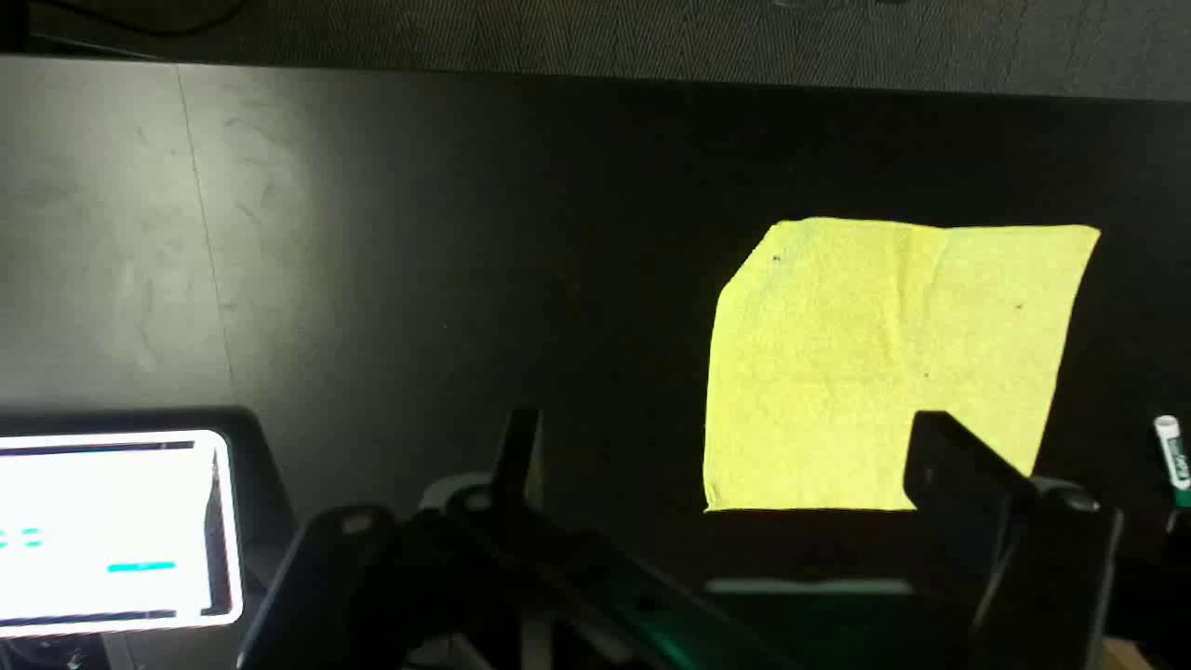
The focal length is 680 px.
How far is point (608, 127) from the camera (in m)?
0.580
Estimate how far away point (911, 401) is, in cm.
68.5
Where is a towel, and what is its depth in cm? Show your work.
Pixel: (890, 319)
Opposite edges: (710, 361), (1056, 373)
Span in pixels = √((1056 - 710)² + (373 - 361)²) = 346 px
True span ≈ 34.7 cm
Depth = focal length × true span / span in pixels = 680 × 34.7 / 346 = 68.2 cm
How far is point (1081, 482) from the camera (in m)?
0.734
